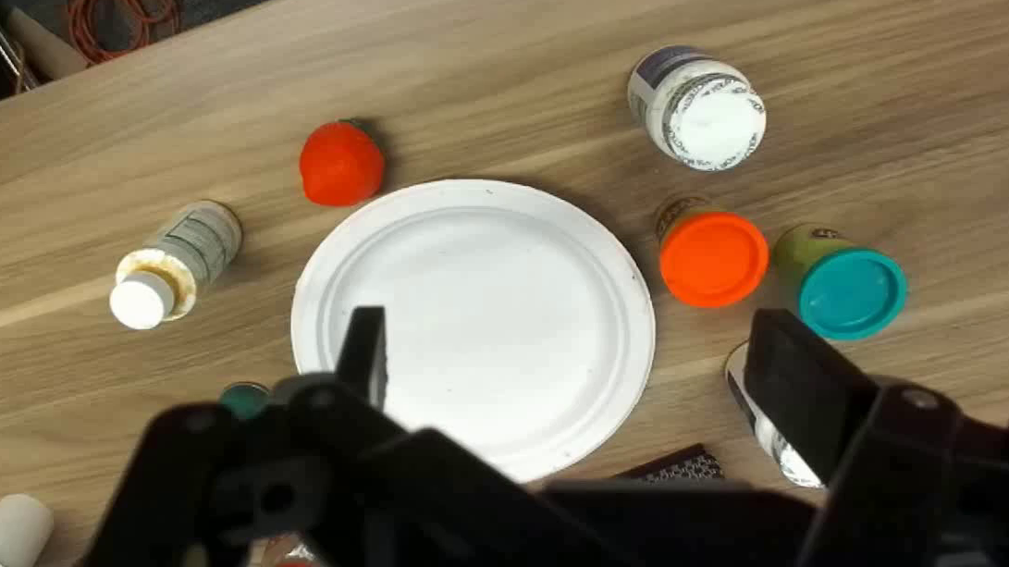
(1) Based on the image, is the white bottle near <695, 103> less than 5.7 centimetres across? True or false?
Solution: True
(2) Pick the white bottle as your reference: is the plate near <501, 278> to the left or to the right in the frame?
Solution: Left
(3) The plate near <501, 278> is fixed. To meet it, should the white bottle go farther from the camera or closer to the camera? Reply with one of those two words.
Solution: Farther
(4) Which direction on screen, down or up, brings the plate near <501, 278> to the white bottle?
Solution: Up
